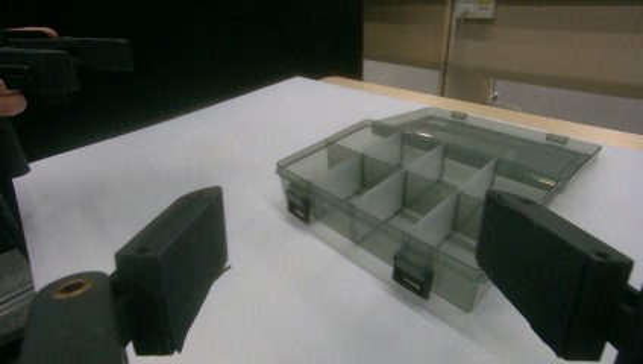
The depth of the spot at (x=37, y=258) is 0.29 metres.
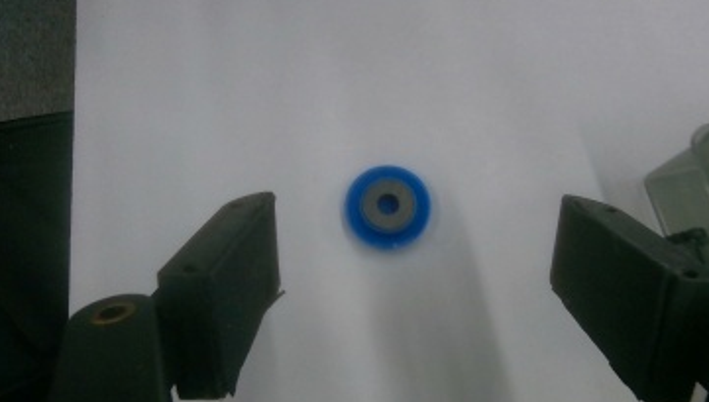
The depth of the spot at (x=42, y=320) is 0.23 metres.
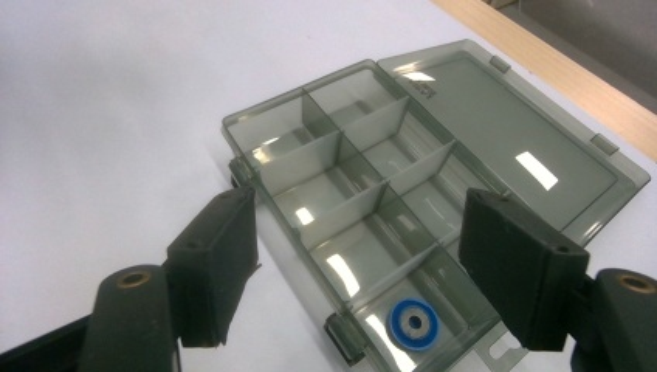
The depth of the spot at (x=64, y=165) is 0.24 metres.
